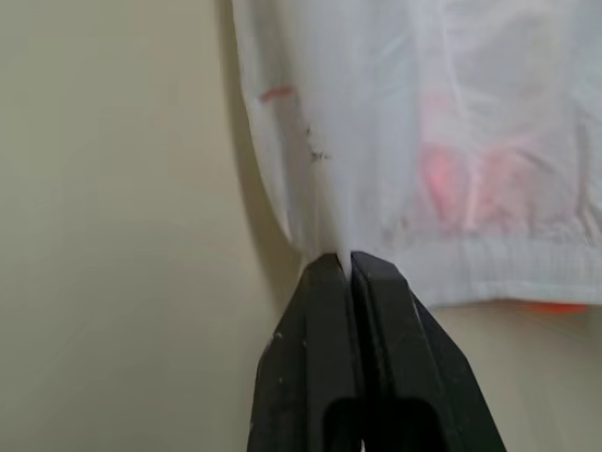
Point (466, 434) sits 5.5 cm from the camera.
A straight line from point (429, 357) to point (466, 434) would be 1.1 cm long.
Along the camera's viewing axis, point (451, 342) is 6.8 cm out.
